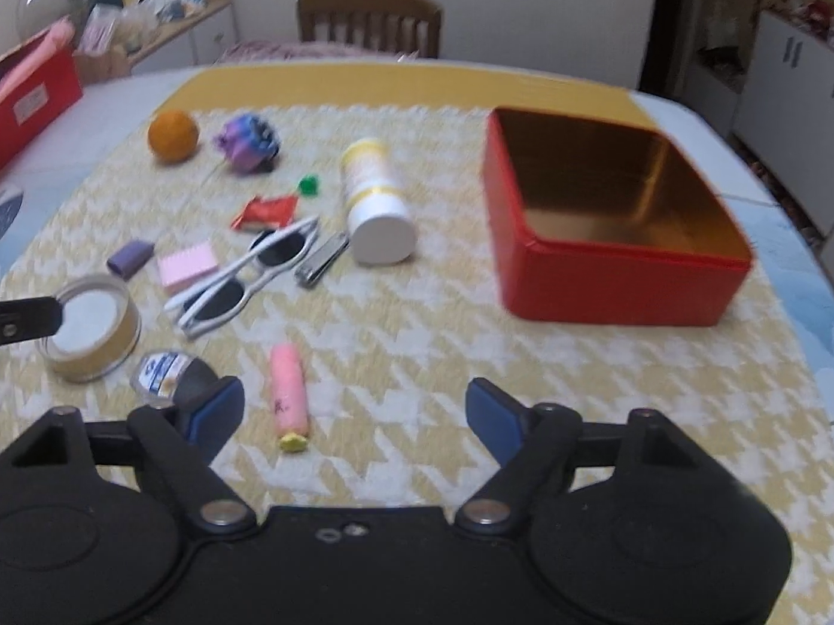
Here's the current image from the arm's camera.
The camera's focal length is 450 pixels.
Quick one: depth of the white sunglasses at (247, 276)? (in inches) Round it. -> Estimated at 12in.
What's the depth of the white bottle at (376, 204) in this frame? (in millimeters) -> The camera is 288mm from the white bottle at (376, 204).
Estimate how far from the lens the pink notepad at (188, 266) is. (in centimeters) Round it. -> Roughly 31cm from the viewpoint.
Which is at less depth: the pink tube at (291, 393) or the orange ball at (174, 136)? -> the pink tube
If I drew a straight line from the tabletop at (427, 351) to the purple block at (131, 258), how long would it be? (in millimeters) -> It's about 229mm.
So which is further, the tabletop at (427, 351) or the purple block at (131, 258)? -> The purple block, I'd say.
